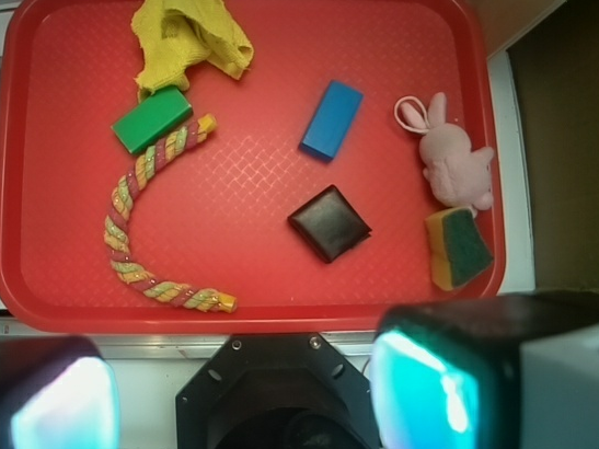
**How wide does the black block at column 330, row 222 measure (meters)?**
The breadth of the black block at column 330, row 222 is about 0.044 m.

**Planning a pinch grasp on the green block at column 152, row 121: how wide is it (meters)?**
To fit around the green block at column 152, row 121, the fingers should spread 0.030 m.

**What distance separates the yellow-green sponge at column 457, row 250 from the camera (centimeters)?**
The distance from the camera to the yellow-green sponge at column 457, row 250 is 26.8 cm.

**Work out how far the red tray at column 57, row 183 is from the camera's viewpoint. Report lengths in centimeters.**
The depth of the red tray at column 57, row 183 is 28.3 cm.

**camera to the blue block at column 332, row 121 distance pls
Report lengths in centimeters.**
From the lens, the blue block at column 332, row 121 is about 28.3 cm away.

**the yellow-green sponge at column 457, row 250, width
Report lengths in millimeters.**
Measured across, the yellow-green sponge at column 457, row 250 comes to 40 mm.

